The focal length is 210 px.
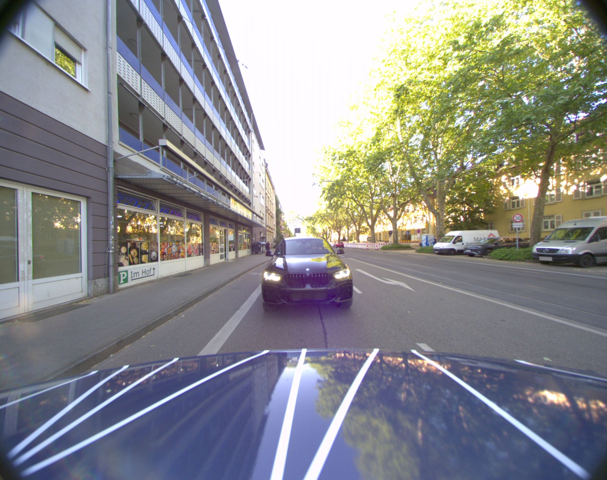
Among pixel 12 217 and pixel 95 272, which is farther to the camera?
pixel 95 272

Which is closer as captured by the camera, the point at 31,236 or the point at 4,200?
the point at 4,200

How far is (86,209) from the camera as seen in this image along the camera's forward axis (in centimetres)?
511

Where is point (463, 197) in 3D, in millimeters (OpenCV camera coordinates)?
(21465, -5985, 28837)

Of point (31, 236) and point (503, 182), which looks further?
point (503, 182)

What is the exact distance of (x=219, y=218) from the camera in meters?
14.0

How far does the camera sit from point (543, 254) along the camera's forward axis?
1195 centimetres

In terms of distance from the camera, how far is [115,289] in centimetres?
596

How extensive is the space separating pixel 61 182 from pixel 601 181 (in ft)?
117

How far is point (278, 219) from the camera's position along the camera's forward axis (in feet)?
191

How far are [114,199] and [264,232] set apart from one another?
92.5ft

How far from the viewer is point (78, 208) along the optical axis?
502 cm

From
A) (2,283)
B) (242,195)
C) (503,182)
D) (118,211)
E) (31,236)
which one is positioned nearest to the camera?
(2,283)

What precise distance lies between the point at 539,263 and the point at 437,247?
333 inches

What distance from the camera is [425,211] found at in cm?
4518

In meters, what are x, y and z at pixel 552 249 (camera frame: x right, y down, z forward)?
(13.34, 0.39, 11.48)

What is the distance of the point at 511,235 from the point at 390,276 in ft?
96.5

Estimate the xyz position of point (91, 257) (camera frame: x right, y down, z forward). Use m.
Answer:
(-5.19, 0.38, 5.20)

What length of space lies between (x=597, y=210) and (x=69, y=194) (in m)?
35.7

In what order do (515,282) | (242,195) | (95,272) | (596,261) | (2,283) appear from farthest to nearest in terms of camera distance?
(242,195) → (596,261) → (515,282) → (95,272) → (2,283)

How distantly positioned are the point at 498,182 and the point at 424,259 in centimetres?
2309

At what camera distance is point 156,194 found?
23.7 feet

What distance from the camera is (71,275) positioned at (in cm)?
488
